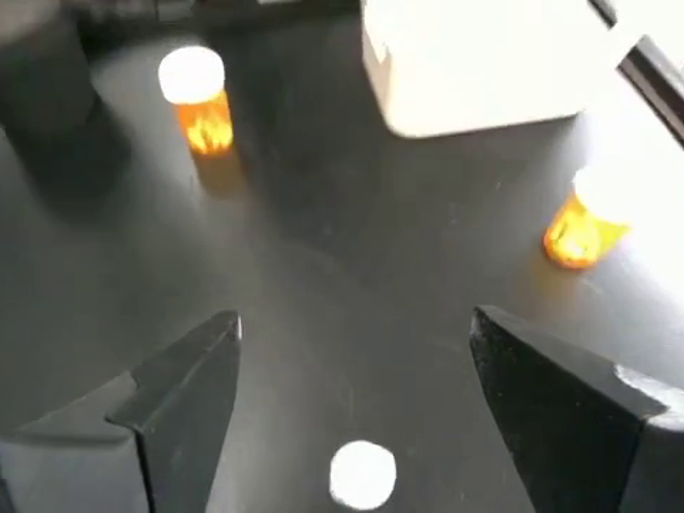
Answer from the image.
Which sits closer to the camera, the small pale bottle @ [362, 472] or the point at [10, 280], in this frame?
small pale bottle @ [362, 472]

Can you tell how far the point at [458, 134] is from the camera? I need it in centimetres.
39.1

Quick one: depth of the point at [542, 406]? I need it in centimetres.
8.1

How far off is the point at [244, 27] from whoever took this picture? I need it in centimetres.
46.0

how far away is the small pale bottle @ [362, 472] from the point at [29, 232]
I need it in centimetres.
29.4

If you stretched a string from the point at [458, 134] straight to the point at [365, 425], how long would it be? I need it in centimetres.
24.7

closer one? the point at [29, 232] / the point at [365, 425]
point at [365, 425]

